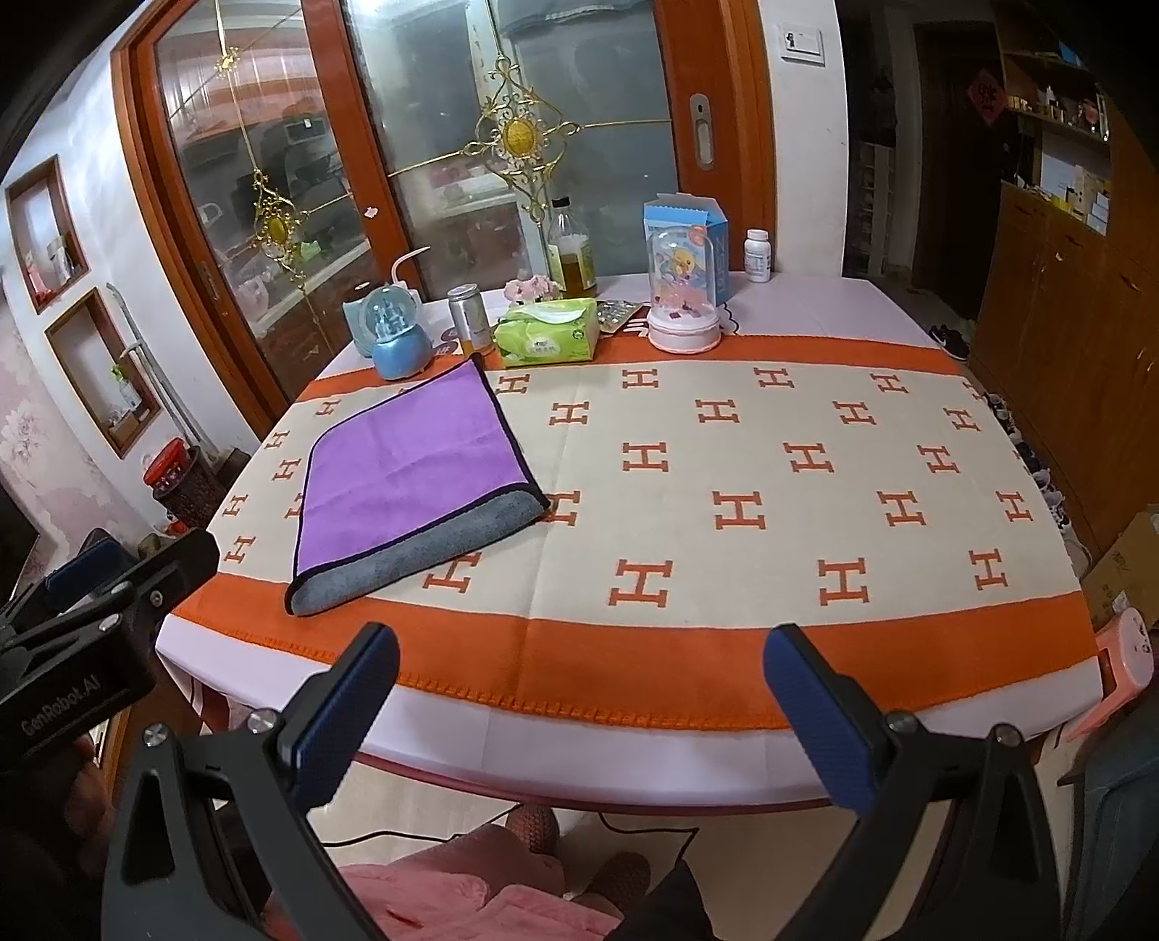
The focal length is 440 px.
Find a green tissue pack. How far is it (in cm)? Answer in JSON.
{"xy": [545, 331], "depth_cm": 57.4}
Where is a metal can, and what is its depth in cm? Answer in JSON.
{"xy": [464, 299], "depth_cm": 60.6}
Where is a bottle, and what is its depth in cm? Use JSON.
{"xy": [758, 252], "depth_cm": 69.8}
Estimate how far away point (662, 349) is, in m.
0.60
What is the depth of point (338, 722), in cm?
7.6
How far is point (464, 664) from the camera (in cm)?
33.2
